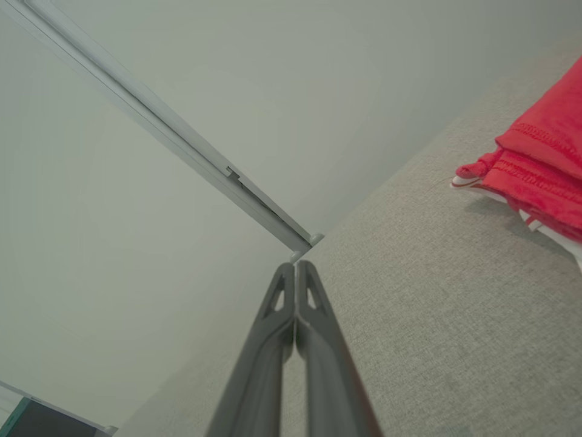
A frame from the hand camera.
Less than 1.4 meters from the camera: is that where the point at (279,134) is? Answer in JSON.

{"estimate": true}

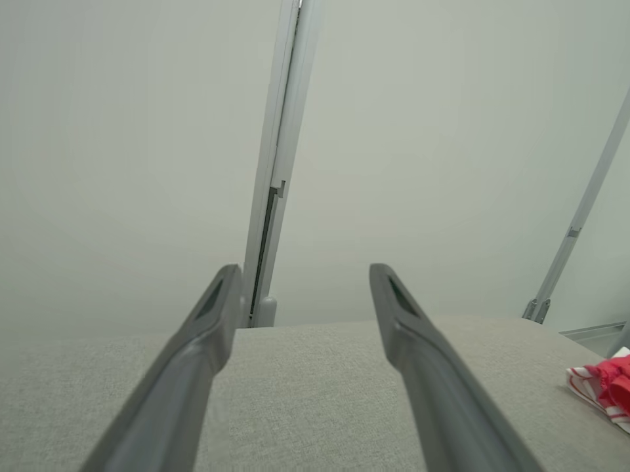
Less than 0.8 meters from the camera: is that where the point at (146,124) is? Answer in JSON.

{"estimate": true}

